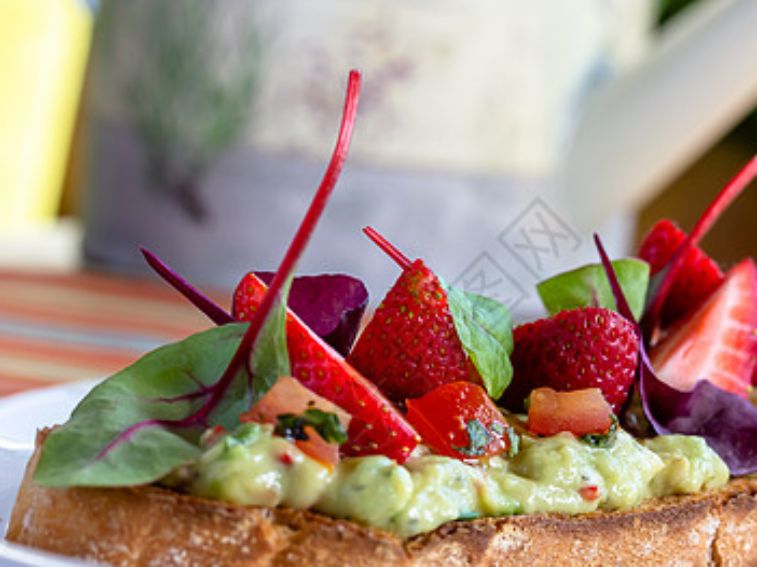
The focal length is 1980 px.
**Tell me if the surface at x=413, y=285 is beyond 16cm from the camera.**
yes

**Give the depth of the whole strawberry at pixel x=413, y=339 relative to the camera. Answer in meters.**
Approximately 0.356m.

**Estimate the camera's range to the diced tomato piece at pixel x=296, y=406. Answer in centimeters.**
32.8cm, roughly.

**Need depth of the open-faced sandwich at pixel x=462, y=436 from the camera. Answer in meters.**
Maybe 0.340m.

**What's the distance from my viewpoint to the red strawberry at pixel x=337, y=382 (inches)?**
I'd say 13.4in.

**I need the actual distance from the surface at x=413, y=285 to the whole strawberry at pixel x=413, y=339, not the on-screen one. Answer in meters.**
Roughly 0.011m in a straight line.

